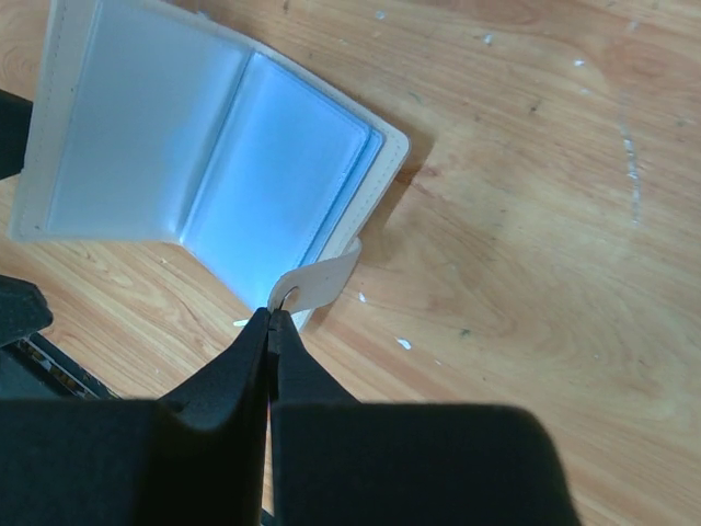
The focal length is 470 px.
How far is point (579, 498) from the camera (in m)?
0.18
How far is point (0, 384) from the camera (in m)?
0.36
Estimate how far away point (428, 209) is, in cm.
18.3
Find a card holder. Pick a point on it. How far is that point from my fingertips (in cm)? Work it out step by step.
Where the fingertips would meet: pixel (273, 322), depth ≈ 14.9 cm
Card holder: pixel (202, 150), depth ≈ 20.2 cm
Ahead = object depth - fingertip depth = 20.2 - 14.9 = 5.3 cm
Right of the fingertips ≈ -3.3 cm
Down from the fingertips ≈ -6.7 cm
Total distance = sqrt(ahead^2 + right^2 + down^2) = sqrt(5.3^2 + (-3.3)^2 + (-6.7)^2) = 9.2 cm
